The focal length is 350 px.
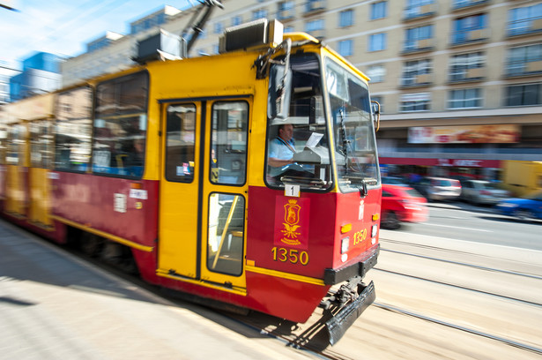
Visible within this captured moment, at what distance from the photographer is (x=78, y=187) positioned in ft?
17.7

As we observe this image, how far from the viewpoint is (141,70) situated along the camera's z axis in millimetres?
4324

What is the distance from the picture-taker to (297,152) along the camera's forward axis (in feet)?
10.8

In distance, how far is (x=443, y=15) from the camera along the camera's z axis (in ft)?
85.9

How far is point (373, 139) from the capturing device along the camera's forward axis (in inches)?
180

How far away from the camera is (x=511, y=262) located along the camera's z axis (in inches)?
260

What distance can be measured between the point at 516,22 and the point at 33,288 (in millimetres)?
30135

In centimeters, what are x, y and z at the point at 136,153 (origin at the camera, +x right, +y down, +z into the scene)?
(-169, -34, 434)

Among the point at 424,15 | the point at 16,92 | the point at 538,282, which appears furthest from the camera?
the point at 424,15

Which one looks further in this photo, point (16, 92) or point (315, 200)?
point (16, 92)

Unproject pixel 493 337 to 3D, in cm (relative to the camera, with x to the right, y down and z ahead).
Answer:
(241, 170, 375)

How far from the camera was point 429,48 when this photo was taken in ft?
87.6

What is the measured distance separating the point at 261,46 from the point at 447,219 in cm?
1249

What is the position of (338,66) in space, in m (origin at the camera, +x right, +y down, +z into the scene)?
(0.71, -1.18, 3.61)

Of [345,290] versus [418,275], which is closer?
[345,290]

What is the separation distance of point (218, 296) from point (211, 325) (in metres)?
0.43

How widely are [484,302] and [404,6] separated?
2863 cm

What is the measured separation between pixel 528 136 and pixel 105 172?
28729 millimetres

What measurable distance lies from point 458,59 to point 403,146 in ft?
25.3

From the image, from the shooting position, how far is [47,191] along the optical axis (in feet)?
21.0

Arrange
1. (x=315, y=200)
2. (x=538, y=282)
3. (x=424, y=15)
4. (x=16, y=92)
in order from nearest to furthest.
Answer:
1. (x=315, y=200)
2. (x=538, y=282)
3. (x=16, y=92)
4. (x=424, y=15)

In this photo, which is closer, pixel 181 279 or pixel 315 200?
pixel 315 200

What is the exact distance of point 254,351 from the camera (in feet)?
9.66
